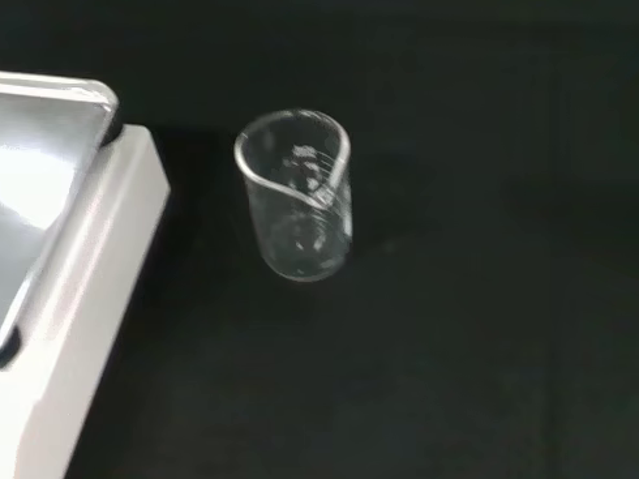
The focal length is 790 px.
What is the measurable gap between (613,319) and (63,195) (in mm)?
271

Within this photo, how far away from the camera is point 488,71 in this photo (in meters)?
0.510

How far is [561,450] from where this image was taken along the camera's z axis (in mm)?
357

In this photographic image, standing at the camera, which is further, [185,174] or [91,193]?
[185,174]

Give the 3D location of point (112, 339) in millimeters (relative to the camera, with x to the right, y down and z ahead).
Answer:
(-102, 50, 396)

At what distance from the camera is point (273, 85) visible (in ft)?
1.679

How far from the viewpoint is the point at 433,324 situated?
15.73 inches

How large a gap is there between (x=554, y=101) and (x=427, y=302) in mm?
169

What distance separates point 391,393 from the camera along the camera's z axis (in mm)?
378

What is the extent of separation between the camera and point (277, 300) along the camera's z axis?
413mm

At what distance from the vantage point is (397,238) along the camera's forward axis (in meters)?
0.433

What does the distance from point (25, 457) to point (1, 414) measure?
19mm

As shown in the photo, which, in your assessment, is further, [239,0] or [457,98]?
[239,0]

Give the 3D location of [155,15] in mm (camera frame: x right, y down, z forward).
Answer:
(-114, -157, 561)

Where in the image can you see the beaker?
(296, 195)

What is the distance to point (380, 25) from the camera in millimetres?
542

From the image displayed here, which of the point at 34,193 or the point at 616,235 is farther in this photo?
the point at 616,235

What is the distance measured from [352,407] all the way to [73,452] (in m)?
0.129
